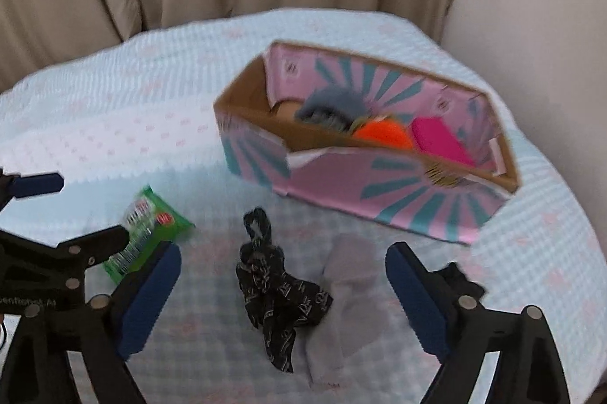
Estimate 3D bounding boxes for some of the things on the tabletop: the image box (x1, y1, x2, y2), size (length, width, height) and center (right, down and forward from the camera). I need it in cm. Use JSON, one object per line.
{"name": "black patterned cloth", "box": [236, 208, 332, 373], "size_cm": [14.4, 6.2, 3.9], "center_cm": [-2.6, 7.0, 22.5]}

